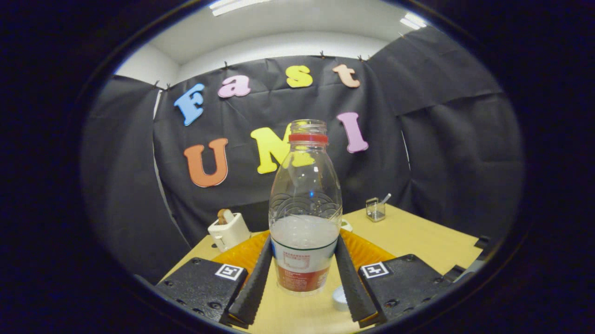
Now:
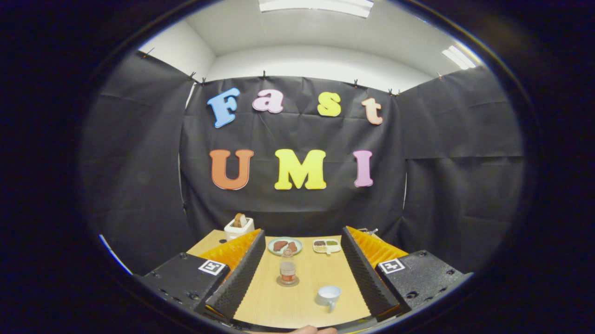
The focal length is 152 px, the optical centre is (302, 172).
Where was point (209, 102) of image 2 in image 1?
[176, 103]
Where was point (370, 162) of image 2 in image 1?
[358, 123]
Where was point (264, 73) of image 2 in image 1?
[225, 64]
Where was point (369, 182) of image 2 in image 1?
[363, 145]
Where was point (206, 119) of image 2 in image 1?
[176, 121]
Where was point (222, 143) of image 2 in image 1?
[195, 139]
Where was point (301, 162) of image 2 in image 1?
[281, 138]
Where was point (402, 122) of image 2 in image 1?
[380, 82]
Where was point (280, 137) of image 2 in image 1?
[253, 117]
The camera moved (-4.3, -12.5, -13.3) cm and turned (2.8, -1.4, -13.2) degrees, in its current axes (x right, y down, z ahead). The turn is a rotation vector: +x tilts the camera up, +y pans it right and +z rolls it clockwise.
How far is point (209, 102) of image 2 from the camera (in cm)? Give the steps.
In image 1: (176, 103)
Lens distortion: too large to triangulate
Depth by eye ≈ 90.1 cm
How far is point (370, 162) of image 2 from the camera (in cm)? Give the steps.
In image 1: (358, 123)
Lens distortion: too large to triangulate
Depth by eye ≈ 104.4 cm
